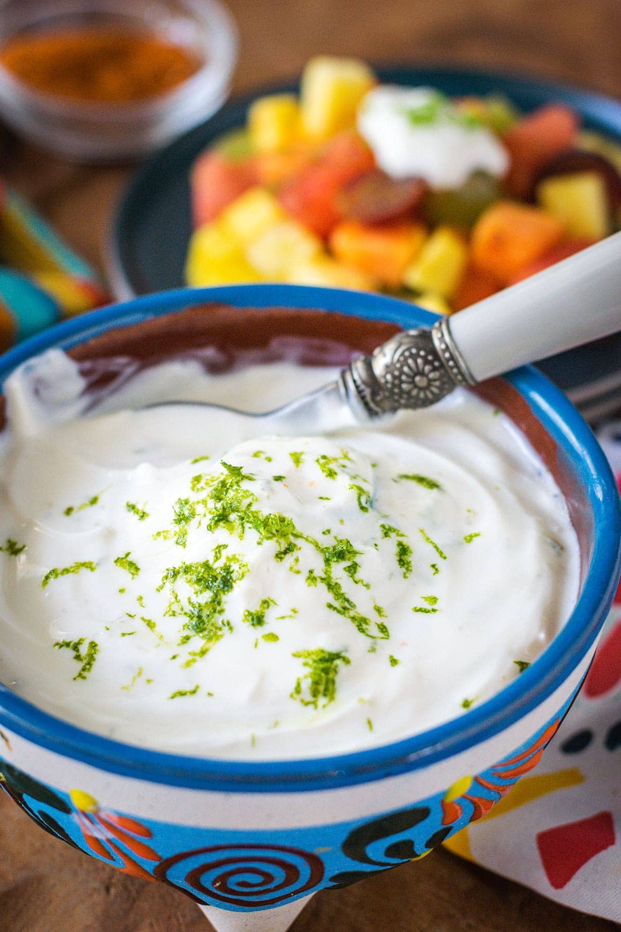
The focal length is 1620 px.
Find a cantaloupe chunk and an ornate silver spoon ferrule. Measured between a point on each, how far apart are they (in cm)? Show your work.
Cantaloupe chunk: at (378, 248), depth ≈ 40.7 cm
Ornate silver spoon ferrule: at (407, 372), depth ≈ 29.9 cm
Difference across the image ≈ 3.7 cm
Depth difference = 40.7 − 29.9 = 10.8 cm
Total distance = √(difference across the image² + depth difference²) = √(3.7² + 10.8²) = 11.4 cm
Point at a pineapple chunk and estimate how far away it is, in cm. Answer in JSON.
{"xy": [328, 275], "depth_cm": 40.9}
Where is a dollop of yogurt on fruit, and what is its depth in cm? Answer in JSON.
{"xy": [426, 137], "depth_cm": 41.9}
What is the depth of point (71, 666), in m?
0.272
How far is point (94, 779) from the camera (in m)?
0.254
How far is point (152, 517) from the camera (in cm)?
28.9
